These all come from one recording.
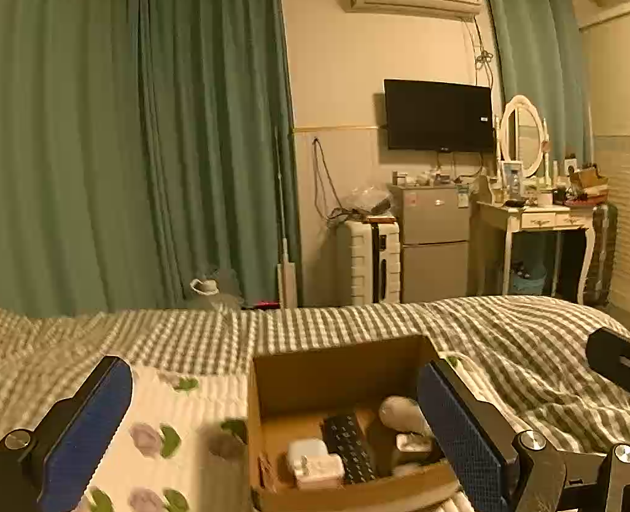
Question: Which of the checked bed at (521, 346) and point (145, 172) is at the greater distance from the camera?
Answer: Point (145, 172).

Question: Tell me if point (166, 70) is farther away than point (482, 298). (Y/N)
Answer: Y.

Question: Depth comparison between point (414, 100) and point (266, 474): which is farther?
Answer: Point (414, 100).

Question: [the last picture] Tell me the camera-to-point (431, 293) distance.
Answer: 2.06 m.

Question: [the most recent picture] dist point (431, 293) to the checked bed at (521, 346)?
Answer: 1.59 m.

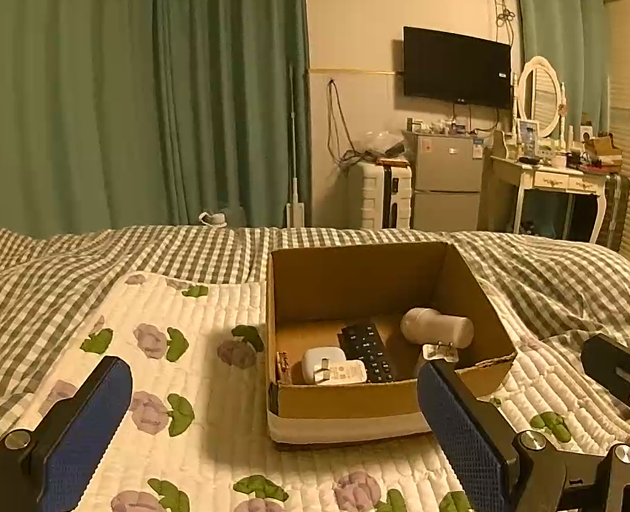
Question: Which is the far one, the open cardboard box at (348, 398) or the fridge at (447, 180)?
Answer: The fridge.

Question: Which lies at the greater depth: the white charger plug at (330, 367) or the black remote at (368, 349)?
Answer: The black remote.

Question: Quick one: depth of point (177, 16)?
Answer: 1.92 m.

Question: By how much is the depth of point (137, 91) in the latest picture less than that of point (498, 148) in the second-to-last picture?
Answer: 0.39 m.

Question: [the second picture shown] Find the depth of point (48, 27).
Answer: 0.93 m.

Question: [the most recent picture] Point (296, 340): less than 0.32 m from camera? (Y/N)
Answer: N.

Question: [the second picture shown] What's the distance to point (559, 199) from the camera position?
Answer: 2.21 m.

